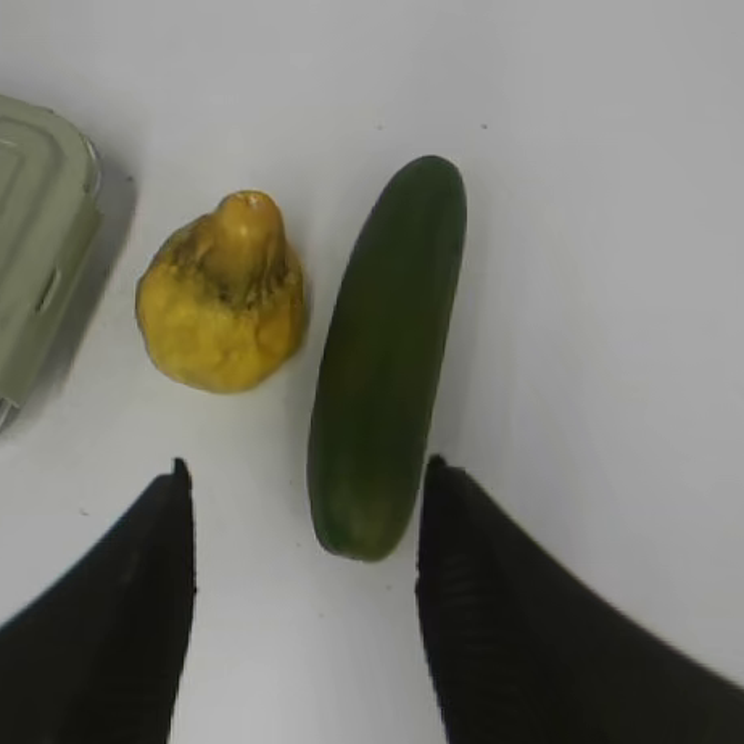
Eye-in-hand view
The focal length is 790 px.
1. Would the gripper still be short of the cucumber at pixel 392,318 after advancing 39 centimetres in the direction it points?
Nope
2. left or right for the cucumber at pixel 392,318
Right
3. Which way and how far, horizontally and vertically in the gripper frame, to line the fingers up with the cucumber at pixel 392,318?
Right 3.7 centimetres, down 4.3 centimetres
